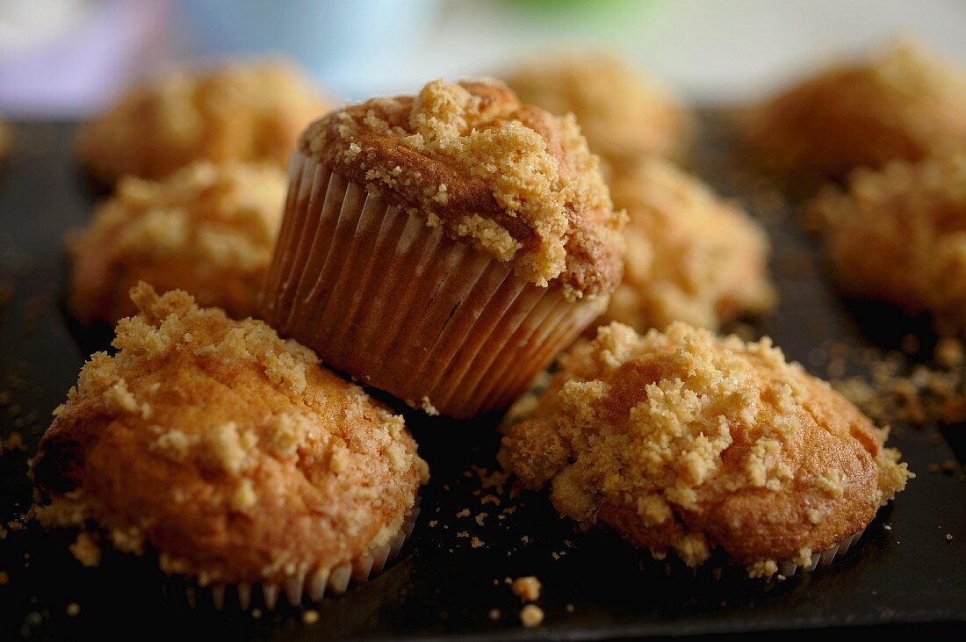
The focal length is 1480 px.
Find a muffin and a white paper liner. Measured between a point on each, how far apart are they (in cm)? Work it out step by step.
Muffin: at (704, 450), depth ≈ 27.0 cm
White paper liner: at (409, 299), depth ≈ 27.8 cm
Gap in the image plane ≈ 6.1 cm
Depth gap = 27.8 - 27.0 = 0.8 cm
Straight-line distance = √(gap in the image plane² + depth gap²) = √(6.1² + 0.8²) = 6.2 cm
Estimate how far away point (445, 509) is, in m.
0.291
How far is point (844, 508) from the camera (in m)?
0.275
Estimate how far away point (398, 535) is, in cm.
27.6
